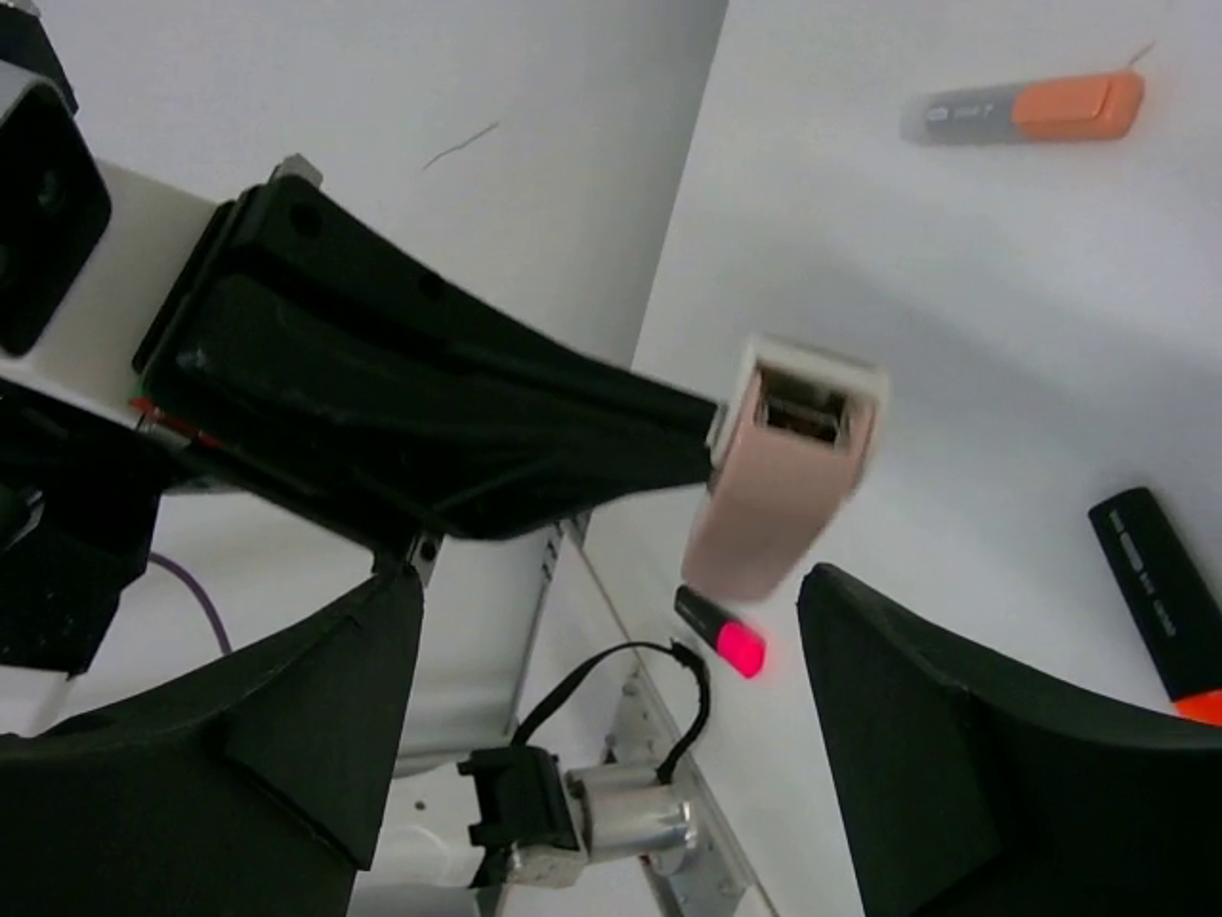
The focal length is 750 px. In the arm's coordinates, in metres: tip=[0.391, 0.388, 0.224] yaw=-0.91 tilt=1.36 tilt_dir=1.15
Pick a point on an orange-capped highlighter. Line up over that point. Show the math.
Orange-capped highlighter: pixel (1093, 106)
Where the gripper would land: (734, 578)
Gap right in the image ~ -0.018 m, after correcting for the viewing angle (in raw pixels, the point is right of the landing spot)
Gap up in the image ~ 0.181 m
Image right, in the arm's axes = (cos(yaw), sin(yaw)) = (cos(-0.91), sin(-0.91)) = (0.614, -0.790)
Image up, in the arm's axes = (-sin(yaw), cos(yaw)) = (0.790, 0.614)
Move = gap right * image right + gap up * image up = -0.018 * (0.614, -0.790) + 0.181 * (0.790, 0.614) = (0.132, 0.125) m
Goal = tip + move = (0.391, 0.388) + (0.132, 0.125) = (0.523, 0.513) m
Length of the move = sqrt(0.132**2 + 0.125**2) = 0.182 m
Lined up already (within 0.02 m)? 0.182 >= 0.02, so no
